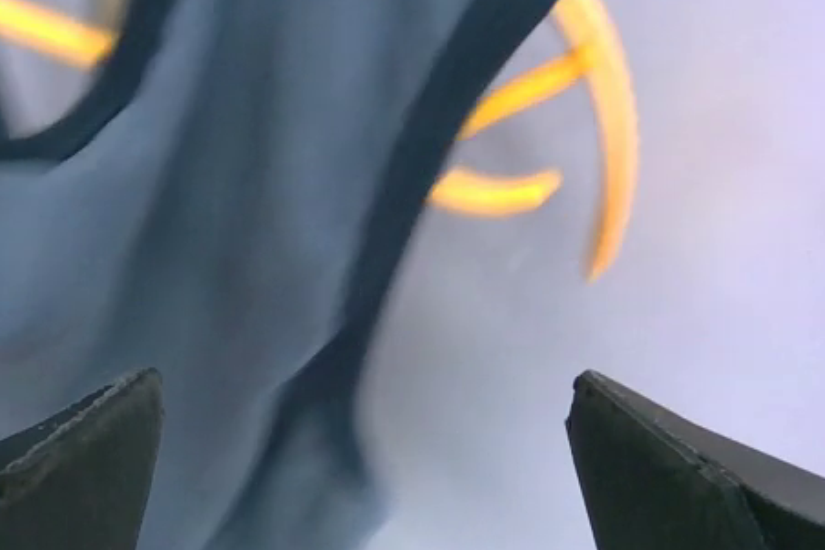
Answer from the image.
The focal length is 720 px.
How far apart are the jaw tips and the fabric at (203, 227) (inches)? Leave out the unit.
2.2
